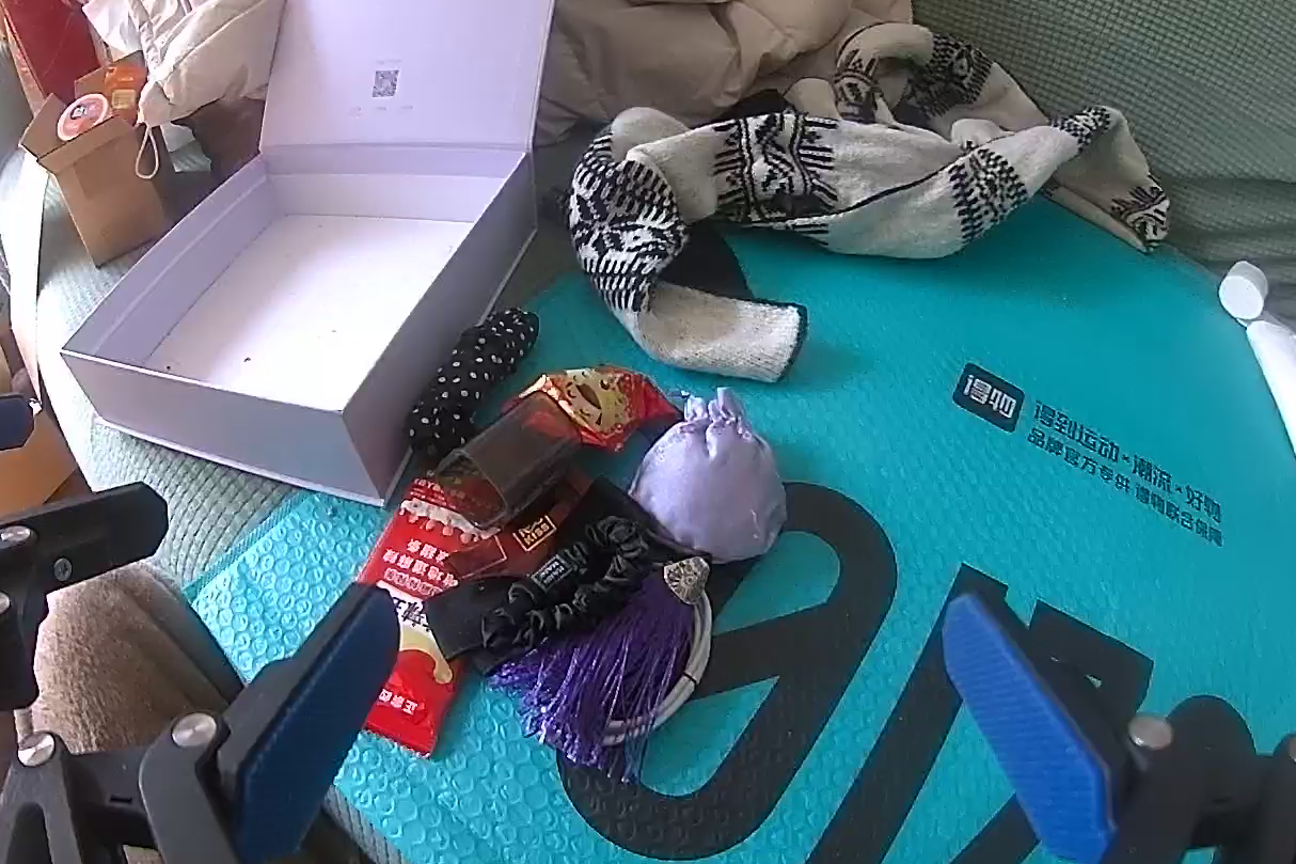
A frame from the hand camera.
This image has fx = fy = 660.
Input: If you extend the line from the lilac pouch near (713,486) through the red snack packet near (409,598) beyond the red snack packet near (409,598), does it keep heading left or right horizontally?
Output: Left
Input: After rotating the image a quarter turn to the left, would the lilac pouch near (713,486) sit above or below the teal bubble mailer near (996,513)?
Output: Below
Input: Which half of the photo, left or right, would you crop off to keep the red snack packet near (409,598)?
Output: Right
